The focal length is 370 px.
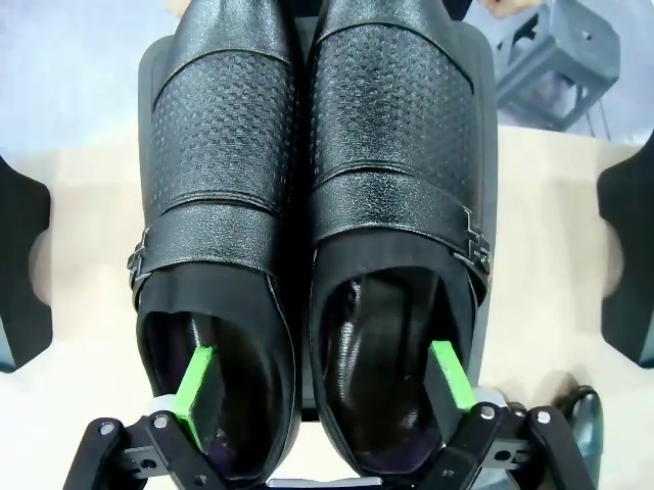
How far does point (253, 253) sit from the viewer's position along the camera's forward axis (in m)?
0.120

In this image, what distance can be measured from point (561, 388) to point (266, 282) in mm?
322

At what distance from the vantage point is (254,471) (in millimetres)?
137

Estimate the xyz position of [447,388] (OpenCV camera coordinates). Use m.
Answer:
(0.040, 0.045, 0.111)

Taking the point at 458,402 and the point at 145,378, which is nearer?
the point at 458,402

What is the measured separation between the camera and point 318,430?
0.958 ft

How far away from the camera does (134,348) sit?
11.73 inches

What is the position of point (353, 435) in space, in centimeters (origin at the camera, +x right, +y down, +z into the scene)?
(1.1, 7.6, 13.9)

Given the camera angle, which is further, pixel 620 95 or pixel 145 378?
pixel 620 95

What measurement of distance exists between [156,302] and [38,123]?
151.0 cm

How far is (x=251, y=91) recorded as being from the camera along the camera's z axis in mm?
133

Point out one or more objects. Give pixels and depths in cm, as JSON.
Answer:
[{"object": "shoes", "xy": [387, 154], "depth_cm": 12.4}]

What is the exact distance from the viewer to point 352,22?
0.438ft

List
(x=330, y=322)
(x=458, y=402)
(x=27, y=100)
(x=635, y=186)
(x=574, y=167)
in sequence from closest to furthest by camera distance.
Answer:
(x=458, y=402)
(x=330, y=322)
(x=635, y=186)
(x=574, y=167)
(x=27, y=100)

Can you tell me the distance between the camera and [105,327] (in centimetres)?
30.0

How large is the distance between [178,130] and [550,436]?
0.165 m

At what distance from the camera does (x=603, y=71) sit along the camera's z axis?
2.527ft

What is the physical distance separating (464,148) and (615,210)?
0.254 meters
